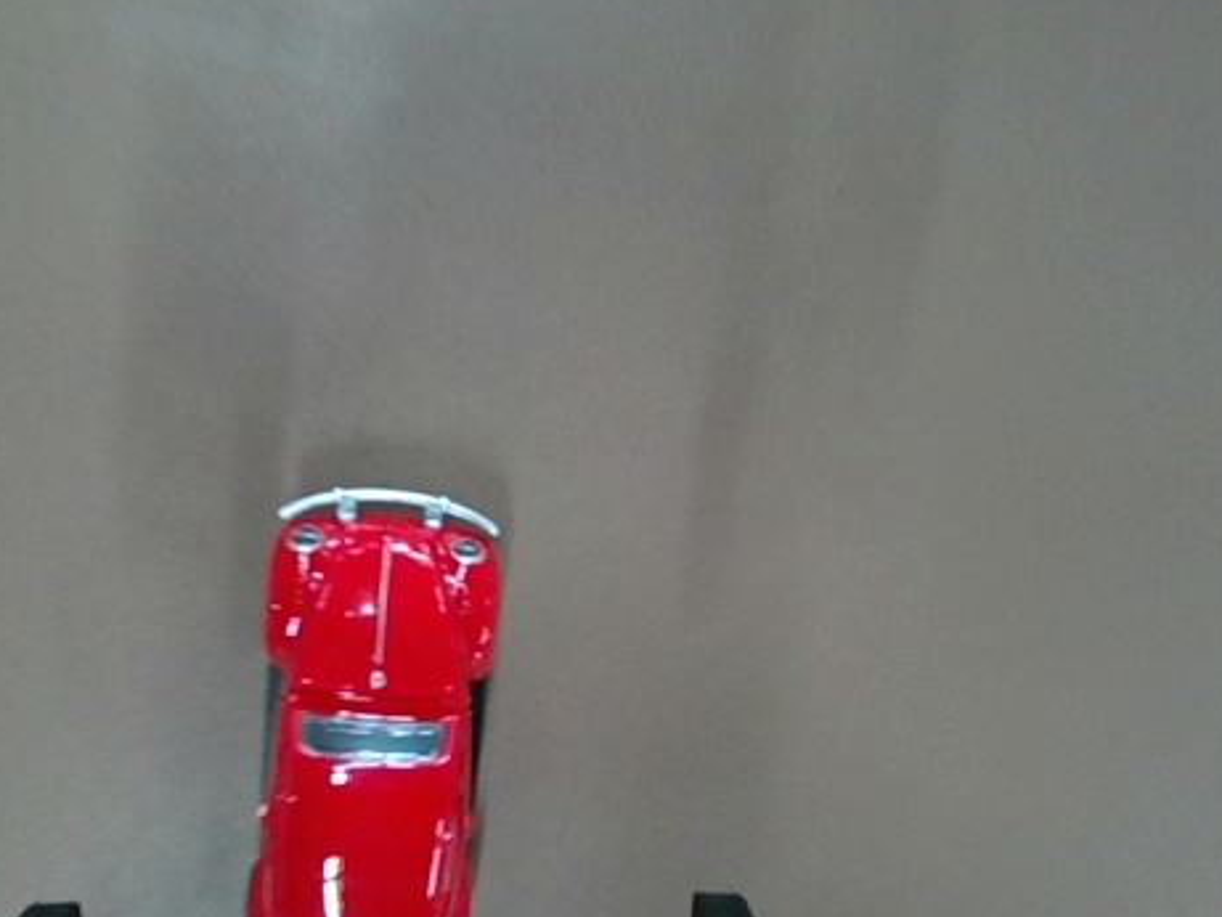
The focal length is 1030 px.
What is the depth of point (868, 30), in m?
0.201
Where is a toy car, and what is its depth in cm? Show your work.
Pixel: (372, 772)
Edge pixels: (272, 758), (475, 772)
Apparent span = √((475 - 272)² + (772 - 758)²) = 203 px
Actual span ≈ 3.8 cm
Depth = focal length × actual span / apparent span = 1030 × 3.8 / 203 = 19.3 cm
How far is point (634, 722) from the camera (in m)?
0.218
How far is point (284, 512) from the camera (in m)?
0.203
